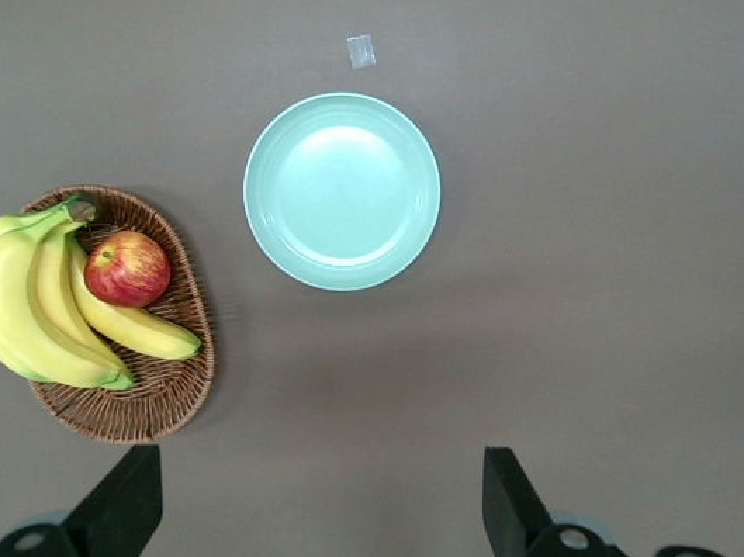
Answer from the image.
The side of the image the pale mint-green plate at pixel (343, 190) must move toward to reach the brown wicker basket at pixel (168, 393) is the left.
Compared with the brown wicker basket at pixel (168, 393), the small pale scrap sits to the right in the photo.
Given the location of the red-yellow apple at pixel (127, 267), the move that brings the brown wicker basket at pixel (168, 393) there in camera terms is 8 mm left, 142 mm up and 87 mm back.
Sliding the brown wicker basket at pixel (168, 393) over to the pale mint-green plate at pixel (343, 190) would move it in the image in this vertical direction: up.
